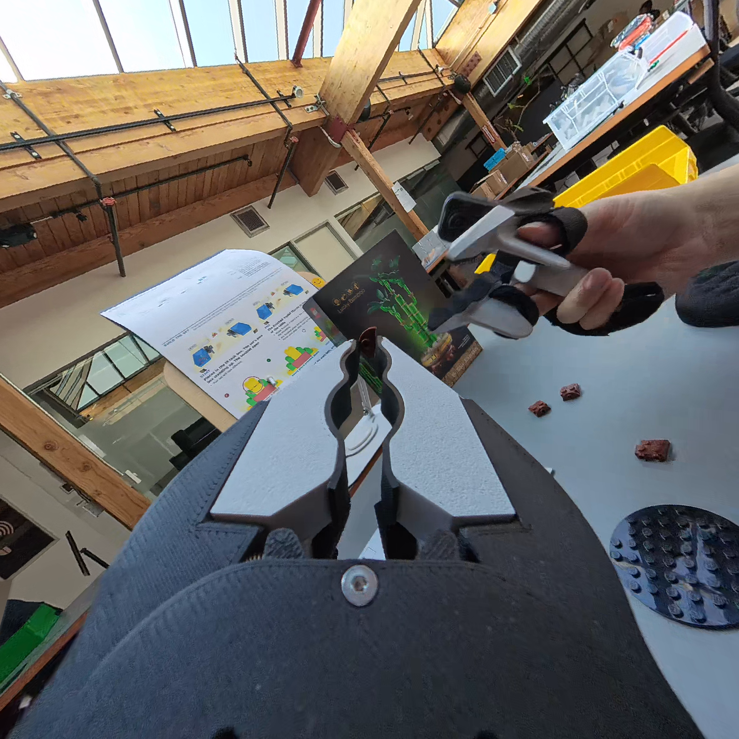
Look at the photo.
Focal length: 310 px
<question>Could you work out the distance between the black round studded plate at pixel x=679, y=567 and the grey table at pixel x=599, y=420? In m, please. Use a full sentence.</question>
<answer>The real-world distance between the black round studded plate at pixel x=679, y=567 and the grey table at pixel x=599, y=420 is approximately 0.13 m.</answer>
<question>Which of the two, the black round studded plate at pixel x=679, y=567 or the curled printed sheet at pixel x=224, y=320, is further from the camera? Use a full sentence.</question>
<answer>Given the black round studded plate at pixel x=679, y=567 and the curled printed sheet at pixel x=224, y=320, the farther one from the lens is the curled printed sheet.</answer>
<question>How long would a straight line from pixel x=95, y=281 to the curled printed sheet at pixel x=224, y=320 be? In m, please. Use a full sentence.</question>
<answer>The 3D distance between pixel x=95, y=281 and the curled printed sheet at pixel x=224, y=320 comes to 4.22 m.</answer>
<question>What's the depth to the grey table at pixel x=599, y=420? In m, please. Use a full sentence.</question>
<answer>As far as I can tell, the grey table at pixel x=599, y=420 is 0.27 m from the camera.</answer>
